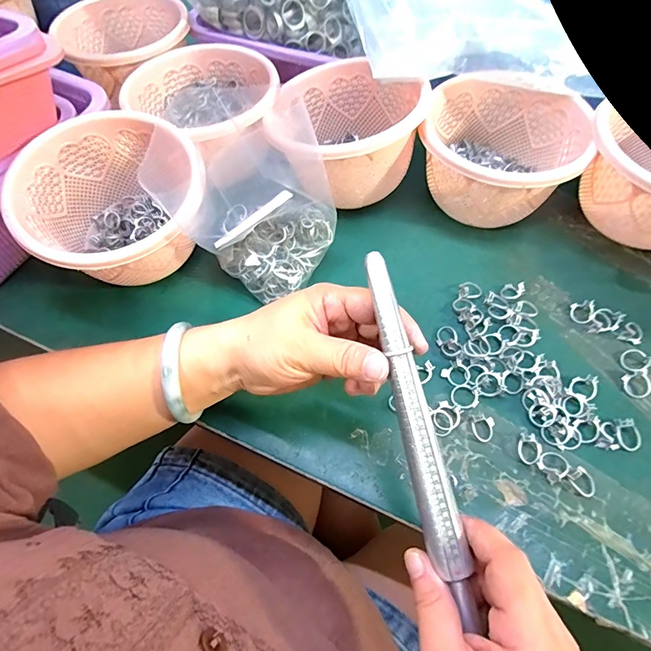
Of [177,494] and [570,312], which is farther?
[177,494]

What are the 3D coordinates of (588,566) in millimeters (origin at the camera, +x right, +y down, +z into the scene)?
(171, 156, 261)

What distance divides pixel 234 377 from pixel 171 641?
0.444 feet

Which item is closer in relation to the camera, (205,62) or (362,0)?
(362,0)

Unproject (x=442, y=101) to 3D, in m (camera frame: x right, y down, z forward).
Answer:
(0.112, -0.214, 0.385)

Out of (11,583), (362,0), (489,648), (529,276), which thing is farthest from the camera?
(529,276)

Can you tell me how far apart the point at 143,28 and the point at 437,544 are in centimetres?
65.8

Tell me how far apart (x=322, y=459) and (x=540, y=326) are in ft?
0.72

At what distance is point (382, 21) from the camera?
32.6 centimetres

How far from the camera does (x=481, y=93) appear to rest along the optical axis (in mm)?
401

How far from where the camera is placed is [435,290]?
1.218 feet

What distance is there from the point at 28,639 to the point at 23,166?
335 millimetres

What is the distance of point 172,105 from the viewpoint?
17.19 inches

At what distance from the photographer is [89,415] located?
254 millimetres

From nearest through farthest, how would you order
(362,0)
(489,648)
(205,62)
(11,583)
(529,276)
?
(11,583), (489,648), (362,0), (529,276), (205,62)

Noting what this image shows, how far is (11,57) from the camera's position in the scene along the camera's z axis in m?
0.30

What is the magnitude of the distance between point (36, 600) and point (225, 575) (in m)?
0.13

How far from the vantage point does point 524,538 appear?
0.885 feet

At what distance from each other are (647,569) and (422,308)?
0.23 m

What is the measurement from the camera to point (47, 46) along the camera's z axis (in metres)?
0.32

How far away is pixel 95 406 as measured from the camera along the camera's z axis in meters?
0.25

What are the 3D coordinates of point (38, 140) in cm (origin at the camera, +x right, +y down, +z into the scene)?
(-24.0, -15.5, 33.7)

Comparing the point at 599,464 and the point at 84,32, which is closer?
the point at 599,464
